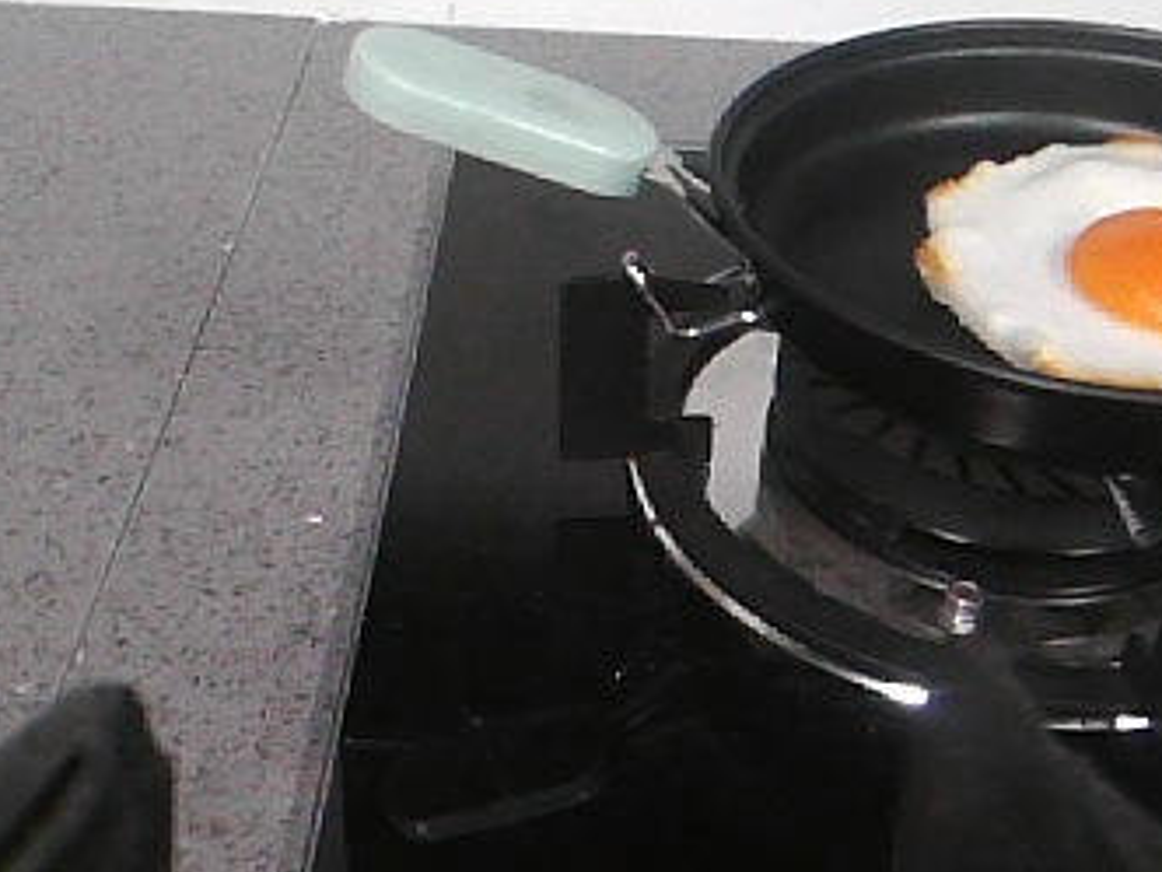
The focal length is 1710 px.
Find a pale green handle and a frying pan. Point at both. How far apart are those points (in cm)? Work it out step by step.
Pale green handle: at (502, 113), depth ≈ 34.6 cm
Frying pan: at (1114, 229), depth ≈ 36.9 cm
Gap across the image ≈ 13.2 cm
Depth gap = 36.9 - 34.6 = 2.3 cm
Total distance = sqrt(gap across the image^2 + depth gap^2) = sqrt(13.2^2 + 2.3^2) = 13.4 cm
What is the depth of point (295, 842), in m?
0.330
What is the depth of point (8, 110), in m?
0.577
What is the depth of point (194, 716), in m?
0.356
